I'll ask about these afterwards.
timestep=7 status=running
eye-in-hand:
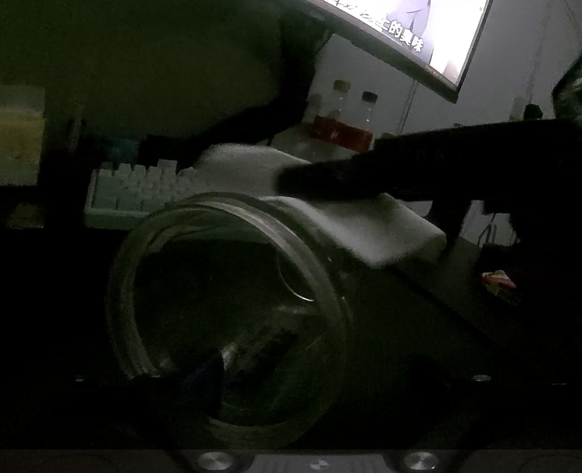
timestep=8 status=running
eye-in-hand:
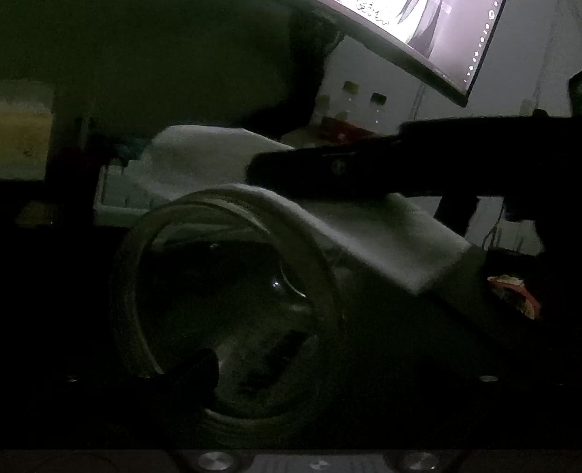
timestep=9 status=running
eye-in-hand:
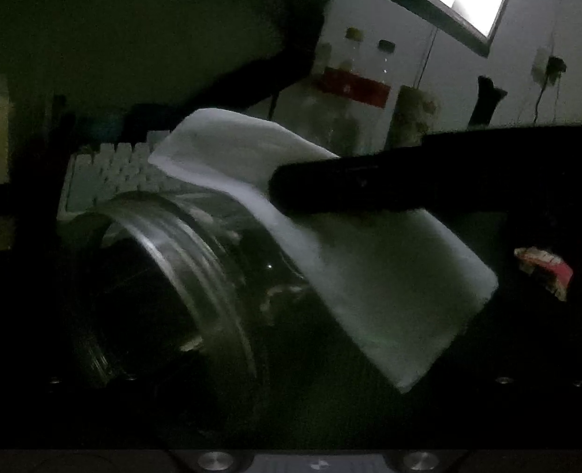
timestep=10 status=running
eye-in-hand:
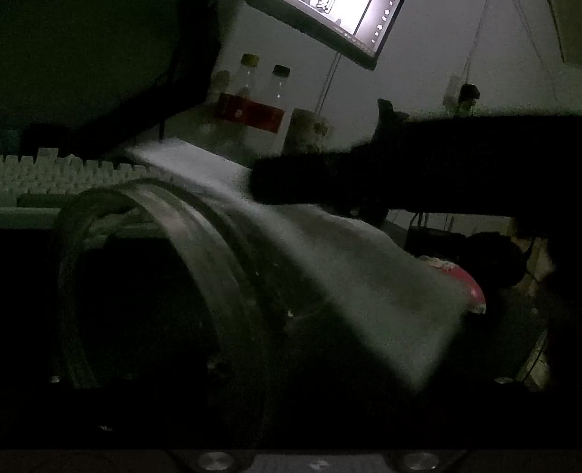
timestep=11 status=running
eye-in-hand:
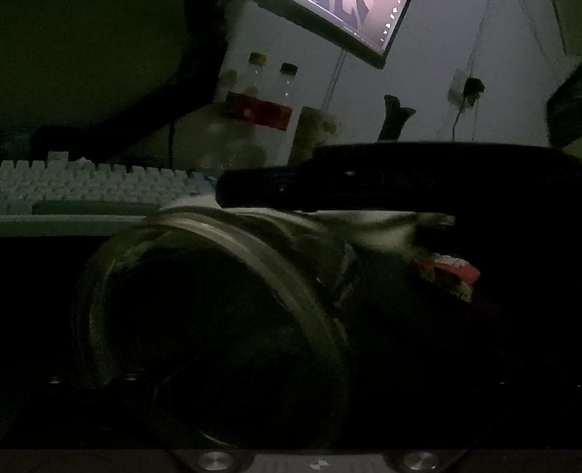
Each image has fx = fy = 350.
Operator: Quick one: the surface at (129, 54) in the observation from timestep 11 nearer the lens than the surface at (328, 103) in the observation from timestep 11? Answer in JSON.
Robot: {"result": true}
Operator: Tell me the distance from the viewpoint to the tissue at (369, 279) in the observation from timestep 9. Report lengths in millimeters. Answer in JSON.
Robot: {"result_mm": 121}
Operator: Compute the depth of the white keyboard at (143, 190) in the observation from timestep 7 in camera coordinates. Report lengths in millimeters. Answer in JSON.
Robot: {"result_mm": 335}
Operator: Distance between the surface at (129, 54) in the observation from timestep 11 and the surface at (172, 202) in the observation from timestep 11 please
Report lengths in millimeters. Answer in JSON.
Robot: {"result_mm": 304}
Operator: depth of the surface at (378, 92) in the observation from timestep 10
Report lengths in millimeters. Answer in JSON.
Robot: {"result_mm": 777}
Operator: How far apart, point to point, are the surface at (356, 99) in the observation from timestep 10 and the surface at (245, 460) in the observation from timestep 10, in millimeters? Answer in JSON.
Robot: {"result_mm": 801}
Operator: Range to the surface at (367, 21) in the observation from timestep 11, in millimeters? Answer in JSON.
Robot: {"result_mm": 376}
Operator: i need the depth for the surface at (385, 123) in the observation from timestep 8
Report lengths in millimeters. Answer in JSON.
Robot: {"result_mm": 750}
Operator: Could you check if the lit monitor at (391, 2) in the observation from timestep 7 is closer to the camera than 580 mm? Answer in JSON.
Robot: {"result": true}
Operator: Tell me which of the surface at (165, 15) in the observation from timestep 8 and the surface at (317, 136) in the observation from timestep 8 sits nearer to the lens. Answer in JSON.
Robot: {"result": "surface at (165, 15) in the observation from timestep 8"}
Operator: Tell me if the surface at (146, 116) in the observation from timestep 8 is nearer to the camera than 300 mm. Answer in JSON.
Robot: {"result": false}
